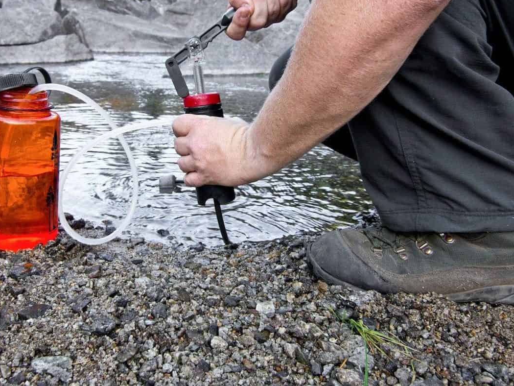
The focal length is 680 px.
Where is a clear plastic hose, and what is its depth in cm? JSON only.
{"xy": [88, 147], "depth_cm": 85.2}
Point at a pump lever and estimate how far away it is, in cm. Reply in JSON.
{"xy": [184, 54], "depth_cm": 87.8}
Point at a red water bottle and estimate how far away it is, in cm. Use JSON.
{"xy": [20, 164], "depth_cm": 81.8}
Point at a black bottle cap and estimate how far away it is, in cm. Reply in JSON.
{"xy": [12, 82], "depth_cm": 76.9}
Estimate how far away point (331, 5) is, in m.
0.66
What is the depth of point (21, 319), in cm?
71.2
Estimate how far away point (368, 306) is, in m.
0.75
